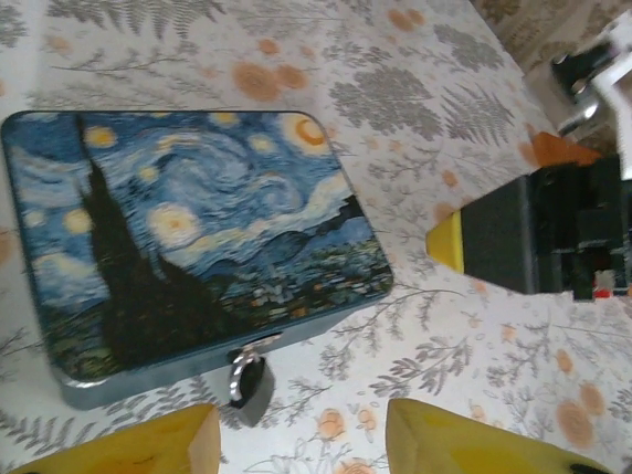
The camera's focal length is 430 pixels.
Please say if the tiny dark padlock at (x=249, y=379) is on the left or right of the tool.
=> left
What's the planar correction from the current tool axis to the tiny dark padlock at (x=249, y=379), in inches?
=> 1.1 inches left, then 3.3 inches down
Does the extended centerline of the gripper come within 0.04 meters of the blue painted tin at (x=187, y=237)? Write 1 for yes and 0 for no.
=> 0
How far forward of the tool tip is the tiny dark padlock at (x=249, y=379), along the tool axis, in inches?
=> 4.4 inches
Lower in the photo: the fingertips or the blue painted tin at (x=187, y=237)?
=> the fingertips
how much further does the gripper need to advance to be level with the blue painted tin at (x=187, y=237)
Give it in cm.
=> 11.5 centimeters
